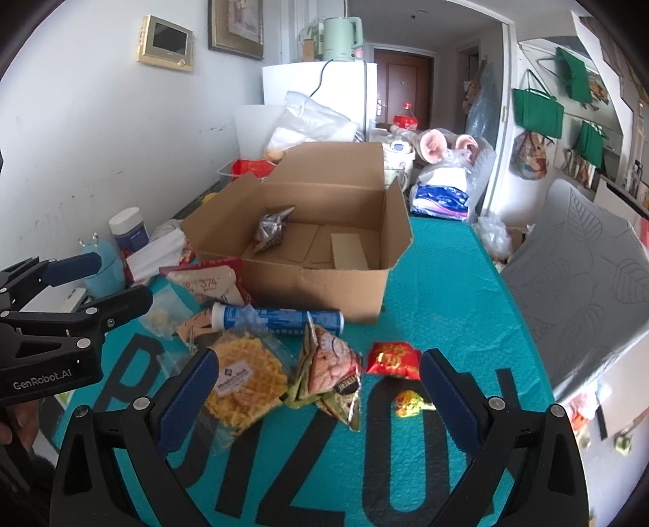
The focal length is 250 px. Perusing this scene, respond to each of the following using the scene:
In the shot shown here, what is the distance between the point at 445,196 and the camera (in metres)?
0.508

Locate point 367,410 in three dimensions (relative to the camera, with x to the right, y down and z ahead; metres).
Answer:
(0.047, 0.130, 0.216)

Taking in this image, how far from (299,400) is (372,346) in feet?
0.362

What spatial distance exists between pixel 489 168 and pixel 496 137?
57.74 inches

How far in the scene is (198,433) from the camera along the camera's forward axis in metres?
0.190

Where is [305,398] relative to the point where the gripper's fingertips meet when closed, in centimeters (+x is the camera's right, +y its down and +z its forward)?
(-1.2, 5.7, 4.7)

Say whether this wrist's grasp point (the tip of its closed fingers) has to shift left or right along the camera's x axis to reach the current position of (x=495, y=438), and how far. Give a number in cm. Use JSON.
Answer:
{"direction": "right", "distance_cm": 4.8}

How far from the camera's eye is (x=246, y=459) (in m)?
0.175

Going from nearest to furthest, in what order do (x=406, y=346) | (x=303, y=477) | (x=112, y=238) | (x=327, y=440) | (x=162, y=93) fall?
(x=303, y=477) → (x=327, y=440) → (x=406, y=346) → (x=112, y=238) → (x=162, y=93)

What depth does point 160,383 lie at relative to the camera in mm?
229

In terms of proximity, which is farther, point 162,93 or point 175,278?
point 162,93

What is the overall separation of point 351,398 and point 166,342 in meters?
0.241

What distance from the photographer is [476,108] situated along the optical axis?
4.738 ft

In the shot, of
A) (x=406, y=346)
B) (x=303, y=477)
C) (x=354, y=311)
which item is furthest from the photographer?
(x=354, y=311)

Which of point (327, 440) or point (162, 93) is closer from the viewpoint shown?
point (327, 440)

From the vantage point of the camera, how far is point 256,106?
21.03 inches

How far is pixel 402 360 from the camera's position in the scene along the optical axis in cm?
22.5

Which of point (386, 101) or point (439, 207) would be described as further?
point (386, 101)

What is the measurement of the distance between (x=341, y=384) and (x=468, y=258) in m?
0.341

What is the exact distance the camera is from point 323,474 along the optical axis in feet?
0.547

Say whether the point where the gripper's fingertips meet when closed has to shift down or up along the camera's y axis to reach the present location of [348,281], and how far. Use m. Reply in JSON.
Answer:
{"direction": "up", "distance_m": 0.032}

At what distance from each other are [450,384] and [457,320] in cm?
25.9

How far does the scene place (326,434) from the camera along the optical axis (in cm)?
19.8

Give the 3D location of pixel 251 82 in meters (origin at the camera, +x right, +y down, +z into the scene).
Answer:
(-0.323, -0.921, 0.892)

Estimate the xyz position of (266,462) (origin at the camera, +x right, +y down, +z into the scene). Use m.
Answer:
(-0.047, 0.166, 0.175)

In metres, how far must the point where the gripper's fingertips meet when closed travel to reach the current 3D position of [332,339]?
0.084

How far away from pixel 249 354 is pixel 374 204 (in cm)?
33.8
